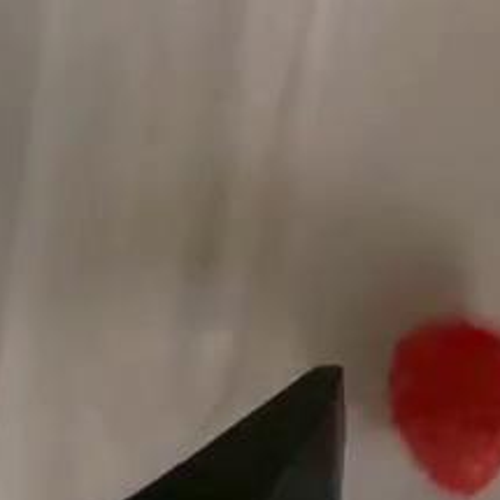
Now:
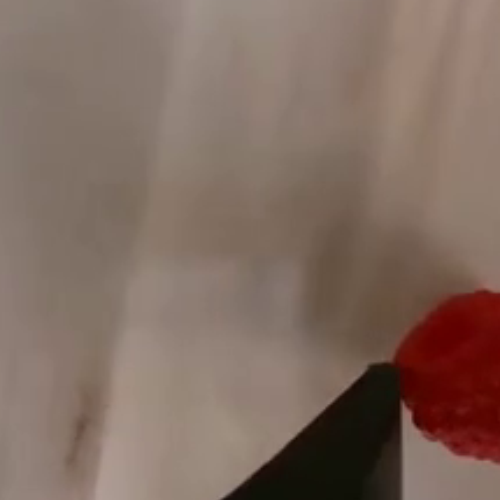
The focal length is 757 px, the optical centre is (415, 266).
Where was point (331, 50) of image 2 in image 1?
[182, 74]
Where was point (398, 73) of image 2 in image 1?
[248, 94]
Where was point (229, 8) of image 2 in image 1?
[82, 38]
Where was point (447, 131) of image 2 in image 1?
[298, 147]
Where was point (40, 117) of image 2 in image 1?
out of view
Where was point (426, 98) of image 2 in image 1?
[276, 117]
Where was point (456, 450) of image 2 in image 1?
moved
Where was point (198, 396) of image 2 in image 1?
[77, 413]
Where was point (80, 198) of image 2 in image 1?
out of view
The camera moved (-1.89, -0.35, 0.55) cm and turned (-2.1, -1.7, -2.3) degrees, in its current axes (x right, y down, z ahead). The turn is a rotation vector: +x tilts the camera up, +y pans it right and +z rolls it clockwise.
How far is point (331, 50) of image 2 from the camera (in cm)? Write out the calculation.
Match in image 1: (182, 74)
Lens distortion: small
Without the rotation = (182, 74) rotated by (2.1, 1.7, 2.3) degrees = (213, 37)
Parallax in x = 213 - 331 = -118 px
Pixels from centre = 213 - 415 = -202 px
Depth = (focal length * move right - pixels from centre * move ahead) / parallax = (757 * (-1.89) - (-202) * 0.55) / (-118) = (-1430.73 - (-111.1)) / (-118) = -1319.63 / (-118) = 11.2 cm
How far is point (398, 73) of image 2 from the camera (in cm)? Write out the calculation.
Match in image 1: (248, 94)
Lens distortion: small
Without the rotation = (248, 94) rotated by (2.1, 1.7, 2.3) degrees = (278, 60)
Parallax in x = 278 - 398 = -120 px
Pixels from centre = 278 - 415 = -137 px
Depth = (focal length * move right - pixels from centre * move ahead) / parallax = (757 * (-1.89) - (-137) * 0.55) / (-120) = (-1430.73 - (-75.35)) / (-120) = -1355.38 / (-120) = 11.3 cm
